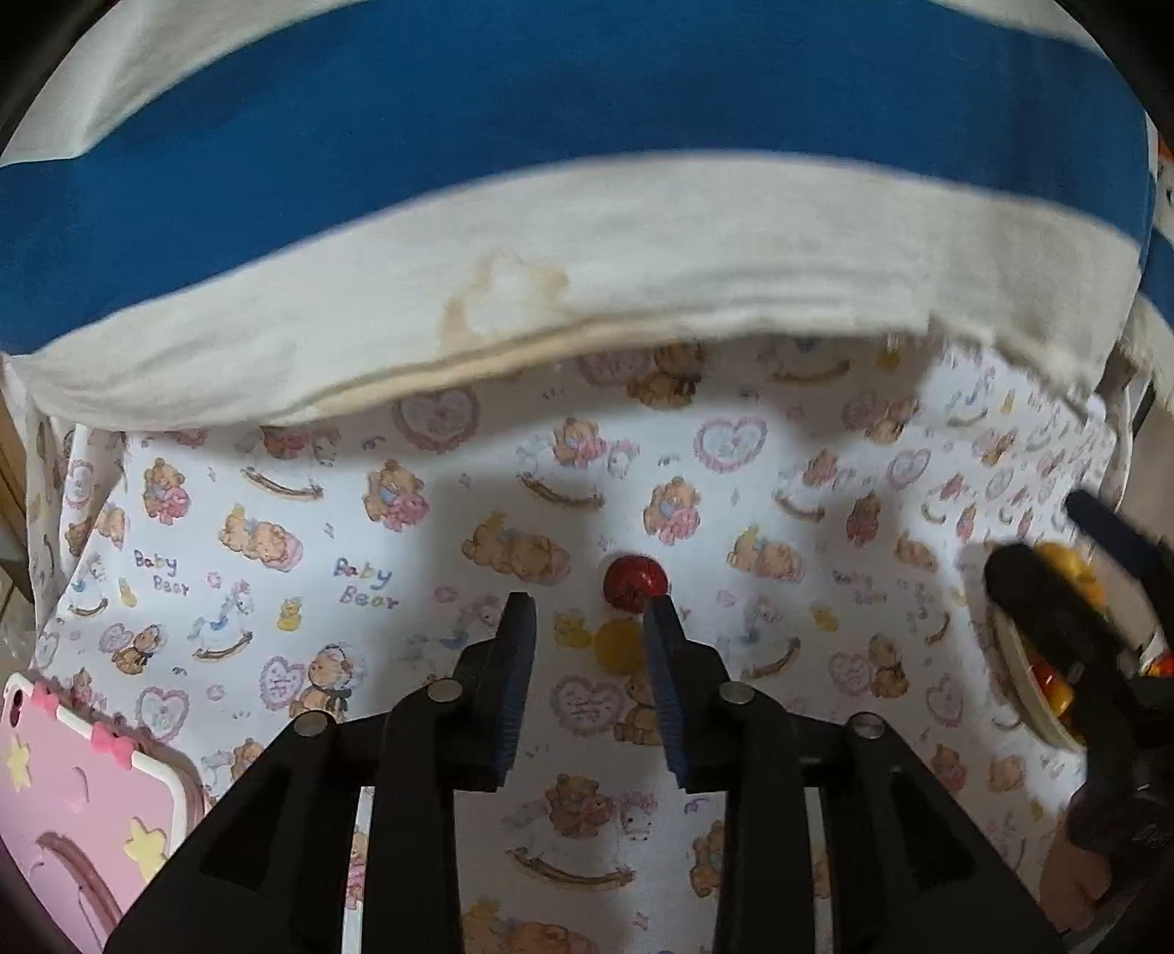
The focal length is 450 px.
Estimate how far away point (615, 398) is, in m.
0.182
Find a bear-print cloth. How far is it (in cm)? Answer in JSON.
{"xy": [230, 581], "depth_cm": 17.5}
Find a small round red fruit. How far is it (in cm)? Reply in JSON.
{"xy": [633, 577], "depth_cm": 18.5}
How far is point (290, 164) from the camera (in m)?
0.065
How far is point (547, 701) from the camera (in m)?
0.161
